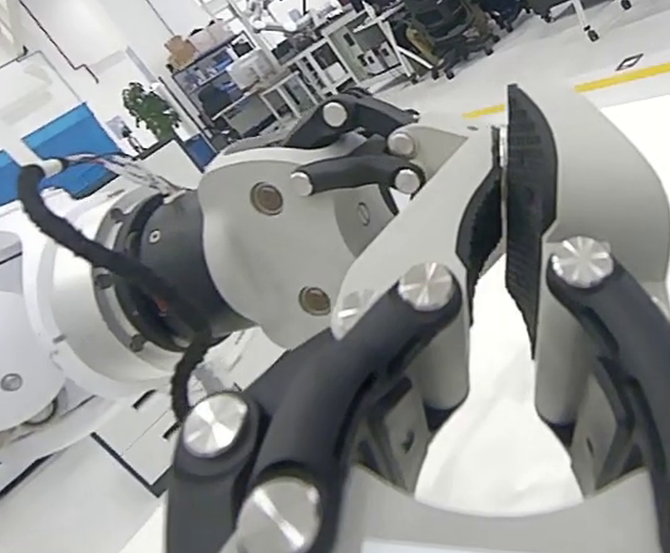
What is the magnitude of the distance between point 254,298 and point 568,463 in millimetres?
165

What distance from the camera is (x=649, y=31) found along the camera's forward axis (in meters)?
2.52

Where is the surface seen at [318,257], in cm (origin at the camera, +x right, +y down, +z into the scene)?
(-0.5, -0.8, 22.4)

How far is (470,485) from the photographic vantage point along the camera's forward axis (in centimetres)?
32.1

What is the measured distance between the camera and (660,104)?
0.44 meters

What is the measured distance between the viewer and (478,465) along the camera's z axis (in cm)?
32.6

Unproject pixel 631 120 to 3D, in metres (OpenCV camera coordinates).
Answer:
(0.254, -0.129, 0.458)

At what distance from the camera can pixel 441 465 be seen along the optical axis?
34.7 cm

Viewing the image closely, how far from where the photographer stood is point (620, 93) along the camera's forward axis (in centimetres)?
223.5

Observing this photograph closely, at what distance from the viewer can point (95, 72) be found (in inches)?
245.47

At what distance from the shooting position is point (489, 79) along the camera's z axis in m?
3.78

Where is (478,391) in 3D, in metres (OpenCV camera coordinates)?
(0.086, 0.069, 0.367)

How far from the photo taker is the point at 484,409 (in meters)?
0.35
